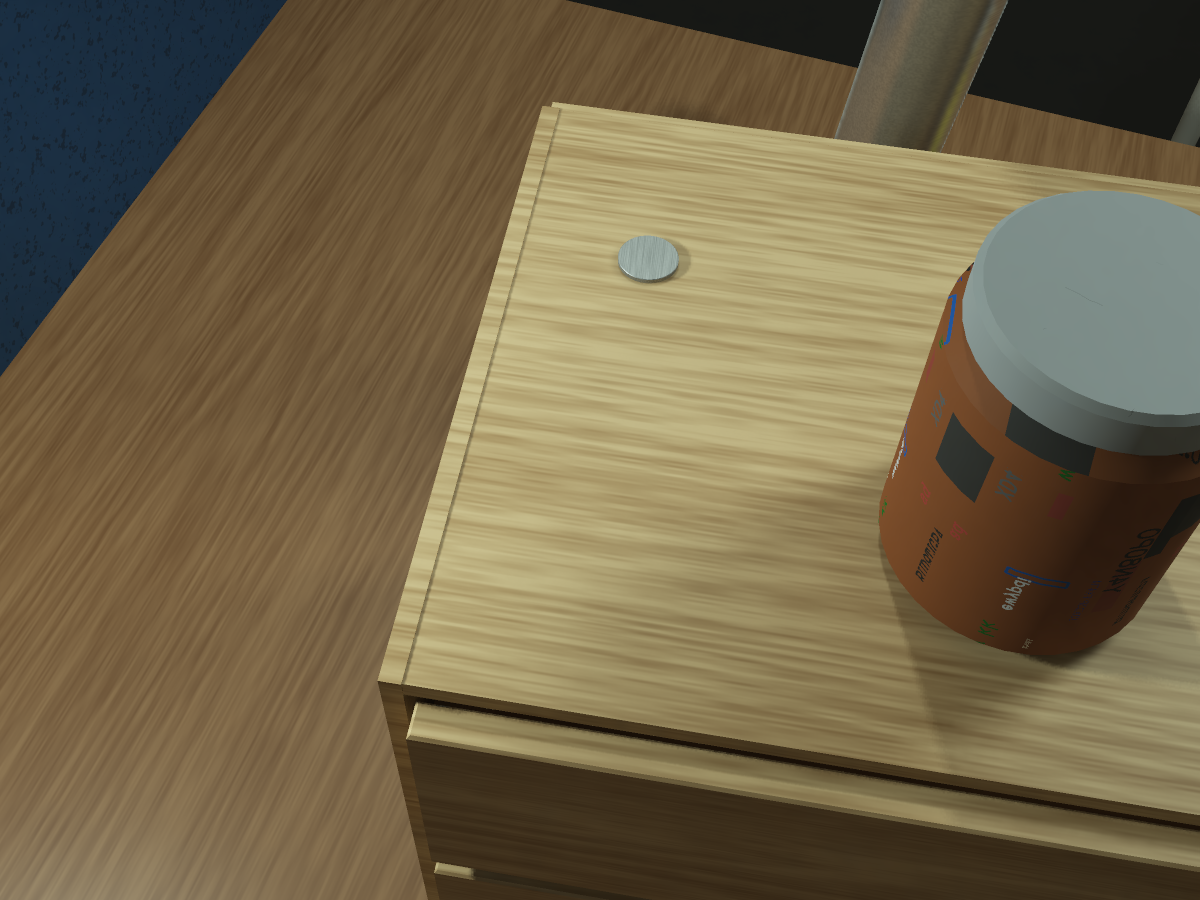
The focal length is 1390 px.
**Question:** Camera distance of the jar at column 1055, row 427? (Unit: centimetres) Use a full sentence.
**Answer:** The z-distance from the camera to the jar at column 1055, row 427 is 32.7 centimetres.

**Question:** Would you say the coin at column 648, row 259 is behind the spot at pixel column 990, row 600, depth-wise, from the camera's view?
**Answer:** yes

**Question:** The spot at pixel column 722, row 441 — depth? (Unit: centimetres) Use a full sentence.
**Answer:** In this image, the depth of the spot at pixel column 722, row 441 is roughly 44.7 centimetres.

**Question:** For this image, determine the depth of the spot at pixel column 1125, row 750. (Unit: centimetres) Use a full sentence.
**Answer:** The spot at pixel column 1125, row 750 appears at a camera distance of 38.8 centimetres.

**Question:** Estimate the camera's range to the spot at pixel column 591, row 143. (Unit: centimetres) Use a full sentence.
**Answer:** The depth of the spot at pixel column 591, row 143 is 52.7 centimetres.

**Question:** The spot at pixel column 119, row 546 — depth? (Unit: centimetres) Use a full sentence.
**Answer:** The spot at pixel column 119, row 546 has a depth from the camera of 81.7 centimetres.

**Question:** Who's closer to the camera, the spot at pixel column 193, row 331 or the spot at pixel column 756, row 669? Use a full sentence.
**Answer:** Of the spot at pixel column 193, row 331 and the spot at pixel column 756, row 669, the shallower in depth is the spot at pixel column 756, row 669.

